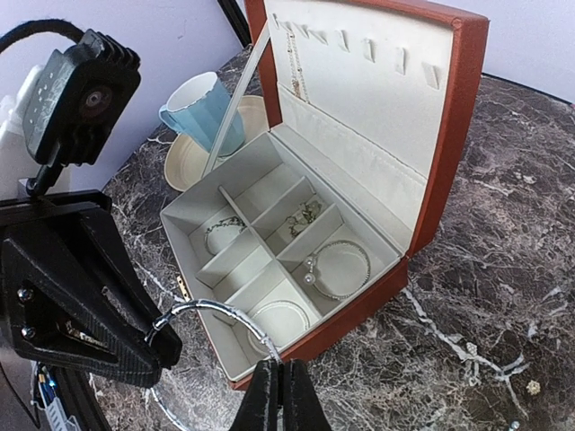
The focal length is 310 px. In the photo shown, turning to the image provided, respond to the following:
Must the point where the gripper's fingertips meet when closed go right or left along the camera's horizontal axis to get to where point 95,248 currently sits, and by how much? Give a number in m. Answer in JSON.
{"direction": "left", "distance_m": 0.079}

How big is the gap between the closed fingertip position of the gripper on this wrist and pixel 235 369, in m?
0.166

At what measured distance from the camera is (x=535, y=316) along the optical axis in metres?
0.198

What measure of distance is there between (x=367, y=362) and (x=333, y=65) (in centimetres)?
24.9

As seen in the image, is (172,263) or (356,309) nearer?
(356,309)

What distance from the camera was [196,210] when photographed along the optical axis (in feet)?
1.231

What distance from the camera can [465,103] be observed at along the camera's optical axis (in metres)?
0.128

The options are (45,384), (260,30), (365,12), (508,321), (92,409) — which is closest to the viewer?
(365,12)

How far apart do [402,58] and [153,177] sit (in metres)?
0.471

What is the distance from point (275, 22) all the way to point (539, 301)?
35.7 centimetres

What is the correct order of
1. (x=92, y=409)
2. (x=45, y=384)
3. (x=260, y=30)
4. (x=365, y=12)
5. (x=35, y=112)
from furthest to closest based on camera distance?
(x=45, y=384) → (x=92, y=409) → (x=260, y=30) → (x=365, y=12) → (x=35, y=112)

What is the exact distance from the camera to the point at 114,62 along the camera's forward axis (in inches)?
3.77

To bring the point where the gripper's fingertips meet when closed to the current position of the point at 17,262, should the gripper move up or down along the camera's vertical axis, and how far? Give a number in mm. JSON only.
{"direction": "up", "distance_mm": 34}

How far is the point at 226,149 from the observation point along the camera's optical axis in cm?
43.7

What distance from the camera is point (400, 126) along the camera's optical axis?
186 millimetres

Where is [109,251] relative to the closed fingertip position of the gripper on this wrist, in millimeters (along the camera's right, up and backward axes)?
(-73, 37, -24)

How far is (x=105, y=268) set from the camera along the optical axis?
11.5 cm

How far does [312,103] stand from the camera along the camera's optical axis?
0.918 ft

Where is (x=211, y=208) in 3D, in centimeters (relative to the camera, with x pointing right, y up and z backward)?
(-8.6, 0.9, -38.5)

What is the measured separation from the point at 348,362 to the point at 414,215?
0.141 m

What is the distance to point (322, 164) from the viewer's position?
0.299 metres

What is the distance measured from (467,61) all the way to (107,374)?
0.670 ft

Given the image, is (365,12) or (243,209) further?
(243,209)

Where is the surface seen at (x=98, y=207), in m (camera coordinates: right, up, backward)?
(-0.089, 0.004, -0.134)

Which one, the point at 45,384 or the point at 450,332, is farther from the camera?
the point at 45,384

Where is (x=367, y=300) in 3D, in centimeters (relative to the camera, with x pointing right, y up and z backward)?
(7.0, -6.7, -23.1)
